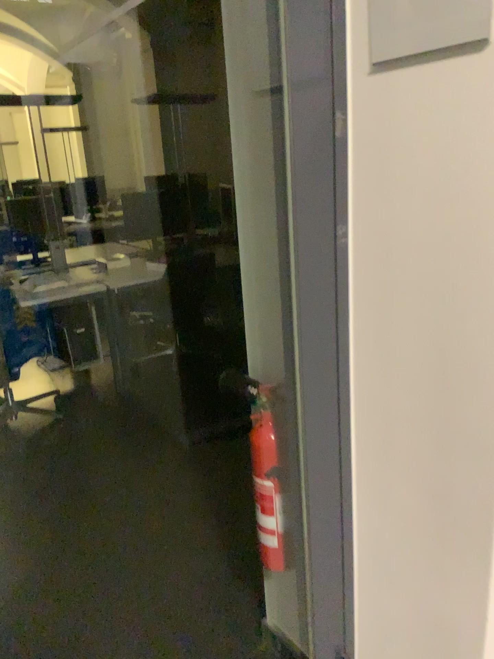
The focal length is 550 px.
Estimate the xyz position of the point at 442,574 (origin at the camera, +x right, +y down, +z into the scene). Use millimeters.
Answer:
(374, 479, 1041)

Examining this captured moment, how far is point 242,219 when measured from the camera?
4.61ft

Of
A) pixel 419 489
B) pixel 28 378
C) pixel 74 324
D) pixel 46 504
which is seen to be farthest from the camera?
pixel 74 324

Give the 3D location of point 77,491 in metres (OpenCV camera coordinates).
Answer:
(-0.79, 0.80, 2.58)

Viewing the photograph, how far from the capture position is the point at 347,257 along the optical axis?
3.44 ft

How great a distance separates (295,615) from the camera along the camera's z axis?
152 cm

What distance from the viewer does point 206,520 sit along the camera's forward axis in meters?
2.32

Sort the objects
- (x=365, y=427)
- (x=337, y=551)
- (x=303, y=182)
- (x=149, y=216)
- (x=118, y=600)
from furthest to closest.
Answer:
(x=149, y=216), (x=118, y=600), (x=337, y=551), (x=365, y=427), (x=303, y=182)

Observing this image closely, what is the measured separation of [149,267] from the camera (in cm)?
396

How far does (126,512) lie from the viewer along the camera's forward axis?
94.5 inches

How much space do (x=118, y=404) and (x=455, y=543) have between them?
9.13 ft

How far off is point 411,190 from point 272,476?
2.43ft

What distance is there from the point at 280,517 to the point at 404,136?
911 millimetres

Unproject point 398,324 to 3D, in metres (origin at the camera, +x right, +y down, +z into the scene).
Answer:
(0.28, 0.00, 1.00)

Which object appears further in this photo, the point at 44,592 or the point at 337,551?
the point at 44,592

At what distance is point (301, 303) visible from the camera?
3.38ft

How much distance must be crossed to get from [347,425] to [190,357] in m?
3.05

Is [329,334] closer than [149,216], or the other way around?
[329,334]

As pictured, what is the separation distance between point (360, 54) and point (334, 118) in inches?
4.4

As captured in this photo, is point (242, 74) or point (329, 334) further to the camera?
point (242, 74)

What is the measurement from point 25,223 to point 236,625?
3453 mm

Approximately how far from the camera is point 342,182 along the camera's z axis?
102cm

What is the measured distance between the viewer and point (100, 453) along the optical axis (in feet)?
9.58
